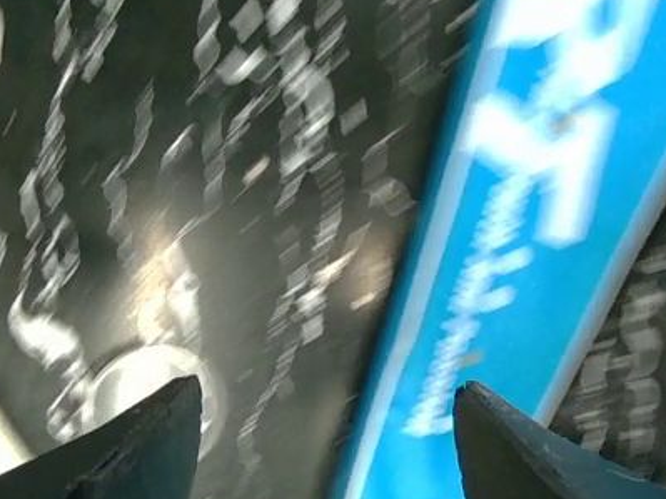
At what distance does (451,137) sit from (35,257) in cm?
21.4

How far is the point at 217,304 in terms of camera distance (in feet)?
1.03

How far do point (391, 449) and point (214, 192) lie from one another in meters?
0.17

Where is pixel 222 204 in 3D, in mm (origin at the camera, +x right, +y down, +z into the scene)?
(-52, -21, 311)

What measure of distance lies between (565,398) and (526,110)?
0.631 ft

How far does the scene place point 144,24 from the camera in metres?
0.29

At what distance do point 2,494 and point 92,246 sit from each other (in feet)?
0.72

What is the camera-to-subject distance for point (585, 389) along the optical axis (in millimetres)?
437

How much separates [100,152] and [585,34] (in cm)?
27.9

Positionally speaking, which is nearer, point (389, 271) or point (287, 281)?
point (287, 281)

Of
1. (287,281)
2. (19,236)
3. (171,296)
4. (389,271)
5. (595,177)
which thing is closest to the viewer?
(19,236)

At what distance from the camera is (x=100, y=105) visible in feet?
0.93

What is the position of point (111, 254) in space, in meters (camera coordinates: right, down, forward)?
(-0.098, 0.002, 0.289)

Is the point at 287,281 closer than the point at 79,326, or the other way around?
the point at 79,326

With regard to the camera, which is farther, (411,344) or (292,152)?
(411,344)

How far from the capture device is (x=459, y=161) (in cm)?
35.2

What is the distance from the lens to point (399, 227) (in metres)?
0.36

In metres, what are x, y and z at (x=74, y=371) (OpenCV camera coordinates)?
(-0.116, 0.054, 0.286)

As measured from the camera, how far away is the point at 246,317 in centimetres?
32.1

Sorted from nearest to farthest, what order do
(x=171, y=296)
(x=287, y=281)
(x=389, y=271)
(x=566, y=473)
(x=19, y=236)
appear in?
1. (x=566, y=473)
2. (x=19, y=236)
3. (x=171, y=296)
4. (x=287, y=281)
5. (x=389, y=271)

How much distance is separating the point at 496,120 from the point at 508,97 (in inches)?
0.59

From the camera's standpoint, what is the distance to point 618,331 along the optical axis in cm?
44.5

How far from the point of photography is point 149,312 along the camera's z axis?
0.30 m
